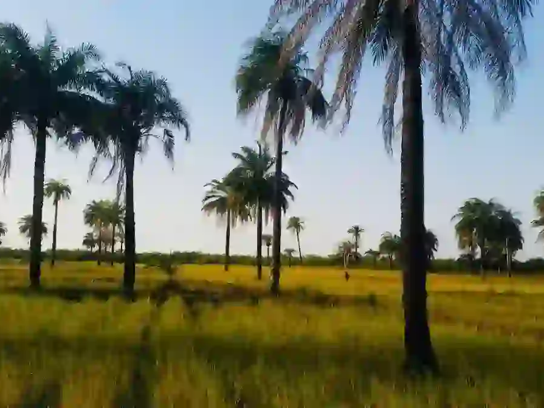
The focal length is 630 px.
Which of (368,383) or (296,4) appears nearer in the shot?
(368,383)

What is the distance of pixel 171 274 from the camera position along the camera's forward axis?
37.2m

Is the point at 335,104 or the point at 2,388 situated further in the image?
the point at 335,104

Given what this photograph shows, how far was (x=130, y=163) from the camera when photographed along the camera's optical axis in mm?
28124

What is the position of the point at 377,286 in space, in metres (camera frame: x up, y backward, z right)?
(-5.85, -44.75, 7.54)

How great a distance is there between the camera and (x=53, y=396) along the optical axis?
7.25m

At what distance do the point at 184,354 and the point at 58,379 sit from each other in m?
2.36

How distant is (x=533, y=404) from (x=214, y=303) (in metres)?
15.6

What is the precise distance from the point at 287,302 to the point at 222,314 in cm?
582

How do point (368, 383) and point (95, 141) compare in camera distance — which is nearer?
point (368, 383)

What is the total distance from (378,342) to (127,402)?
21.8 feet

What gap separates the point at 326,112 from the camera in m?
12.0

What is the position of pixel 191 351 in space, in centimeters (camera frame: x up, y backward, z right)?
(-236, -1018, -128)

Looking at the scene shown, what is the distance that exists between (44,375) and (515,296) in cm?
3116

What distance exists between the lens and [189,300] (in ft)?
76.2

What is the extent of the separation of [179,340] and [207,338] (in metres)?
0.61

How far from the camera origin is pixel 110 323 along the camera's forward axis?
14.5 metres

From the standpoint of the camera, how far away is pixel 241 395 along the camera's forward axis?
7341mm

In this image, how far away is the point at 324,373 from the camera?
8.68 meters

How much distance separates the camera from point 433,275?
76.2 m

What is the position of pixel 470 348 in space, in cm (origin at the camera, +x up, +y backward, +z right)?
(-275, -1184, 377)

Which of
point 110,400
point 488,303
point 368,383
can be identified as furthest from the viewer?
point 488,303

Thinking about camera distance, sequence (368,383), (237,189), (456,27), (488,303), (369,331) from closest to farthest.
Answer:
1. (368,383)
2. (456,27)
3. (369,331)
4. (488,303)
5. (237,189)
